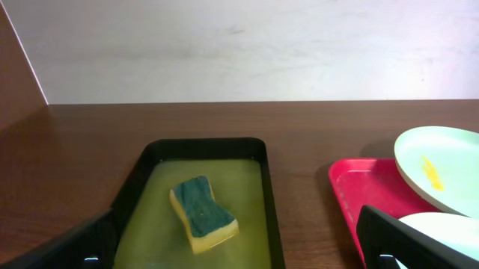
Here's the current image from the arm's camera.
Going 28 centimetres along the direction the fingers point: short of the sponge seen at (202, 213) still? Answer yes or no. no
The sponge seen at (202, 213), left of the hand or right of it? left
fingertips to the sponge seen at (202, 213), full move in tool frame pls left: 4.2 centimetres; down: 13.0 centimetres; forward: 13.8 centimetres
